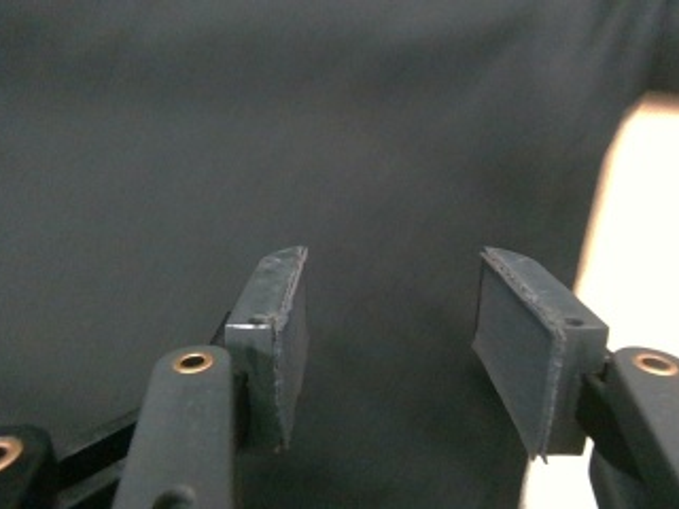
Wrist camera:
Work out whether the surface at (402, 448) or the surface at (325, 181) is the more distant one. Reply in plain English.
Seen from the camera, of the surface at (402, 448) and the surface at (325, 181) the further one is the surface at (325, 181).

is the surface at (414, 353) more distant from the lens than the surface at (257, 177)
no

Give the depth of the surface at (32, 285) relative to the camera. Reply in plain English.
The photo places the surface at (32, 285) at a depth of 14.4 centimeters.

